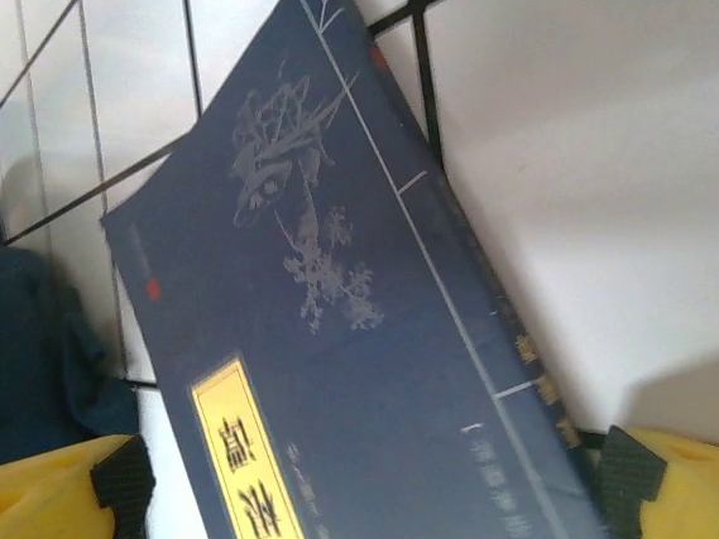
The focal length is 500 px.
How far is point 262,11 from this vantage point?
15.6 centimetres

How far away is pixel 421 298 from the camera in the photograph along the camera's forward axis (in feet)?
0.365

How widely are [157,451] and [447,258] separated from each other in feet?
0.631

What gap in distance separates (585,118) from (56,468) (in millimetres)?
108

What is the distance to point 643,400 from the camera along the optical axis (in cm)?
9.0

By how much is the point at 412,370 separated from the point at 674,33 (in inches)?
3.20

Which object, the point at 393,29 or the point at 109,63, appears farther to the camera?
the point at 109,63

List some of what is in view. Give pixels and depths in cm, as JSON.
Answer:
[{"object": "book", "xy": [377, 371], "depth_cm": 12.1}]

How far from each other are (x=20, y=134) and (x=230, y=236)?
28.3cm

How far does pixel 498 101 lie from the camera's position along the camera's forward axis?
106mm

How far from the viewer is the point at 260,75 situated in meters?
0.143

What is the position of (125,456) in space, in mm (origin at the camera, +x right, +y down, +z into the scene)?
(-40, 32, 84)

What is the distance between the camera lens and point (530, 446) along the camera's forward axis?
3.80 inches

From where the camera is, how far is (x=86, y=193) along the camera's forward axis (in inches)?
10.64

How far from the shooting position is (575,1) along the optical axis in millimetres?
94

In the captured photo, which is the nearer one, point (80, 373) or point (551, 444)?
point (551, 444)

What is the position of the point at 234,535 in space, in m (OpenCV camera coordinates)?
(-0.041, 0.088, 0.163)

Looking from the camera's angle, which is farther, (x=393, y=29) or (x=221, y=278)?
(x=221, y=278)
